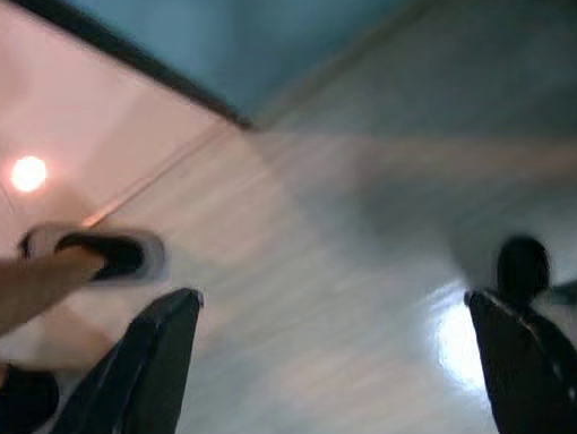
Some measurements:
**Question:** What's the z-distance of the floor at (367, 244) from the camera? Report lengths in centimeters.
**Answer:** Looks like 68.5 cm.

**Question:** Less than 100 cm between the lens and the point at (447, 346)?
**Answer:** yes

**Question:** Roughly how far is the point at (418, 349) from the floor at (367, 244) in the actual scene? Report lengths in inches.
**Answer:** Close to 6.7 in.

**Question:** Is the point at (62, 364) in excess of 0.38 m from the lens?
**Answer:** yes

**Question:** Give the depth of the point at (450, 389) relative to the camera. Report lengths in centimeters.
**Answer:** Somewhere near 65.5 cm.

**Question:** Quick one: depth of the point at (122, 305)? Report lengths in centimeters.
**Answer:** 78.1 cm, roughly.

